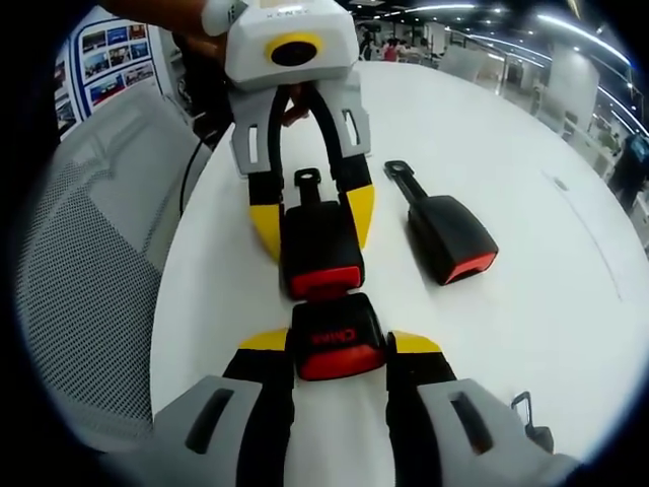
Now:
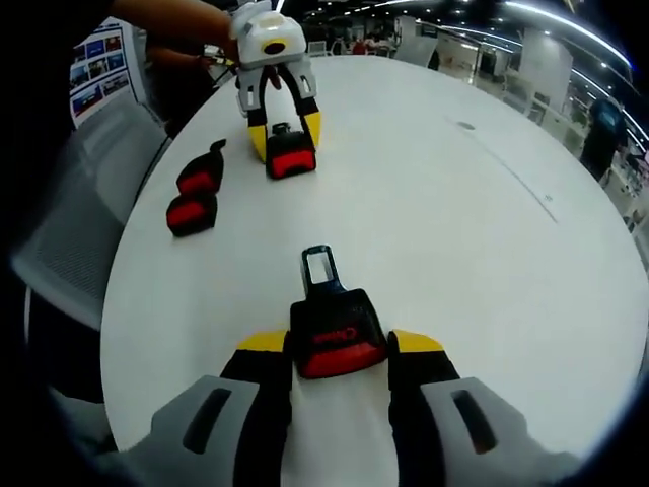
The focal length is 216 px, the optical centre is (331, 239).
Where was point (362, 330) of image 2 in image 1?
on the gripper
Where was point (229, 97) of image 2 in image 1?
hidden
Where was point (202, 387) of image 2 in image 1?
on the gripper
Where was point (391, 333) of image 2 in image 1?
on the gripper
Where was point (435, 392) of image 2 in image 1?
on the gripper
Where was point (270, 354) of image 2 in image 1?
on the gripper
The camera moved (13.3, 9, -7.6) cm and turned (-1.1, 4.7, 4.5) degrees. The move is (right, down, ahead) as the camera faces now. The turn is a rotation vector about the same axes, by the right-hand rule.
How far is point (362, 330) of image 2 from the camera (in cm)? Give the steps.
In image 1: it moves with the camera, so can't triangulate
Depth by eye ≈ 10.3 cm
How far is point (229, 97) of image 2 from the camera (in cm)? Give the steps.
In image 1: hidden, so can't triangulate
Depth by eye ≈ 55.5 cm
